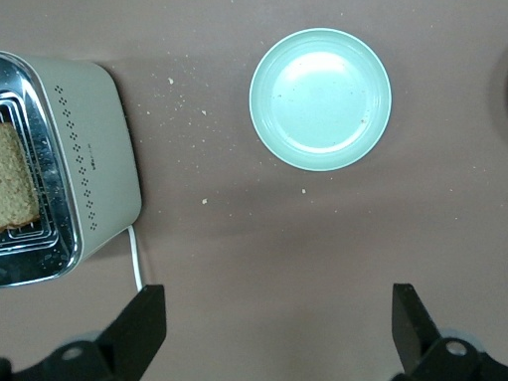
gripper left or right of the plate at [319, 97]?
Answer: Left
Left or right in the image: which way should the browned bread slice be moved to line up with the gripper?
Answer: Right
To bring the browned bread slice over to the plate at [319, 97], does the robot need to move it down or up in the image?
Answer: Up
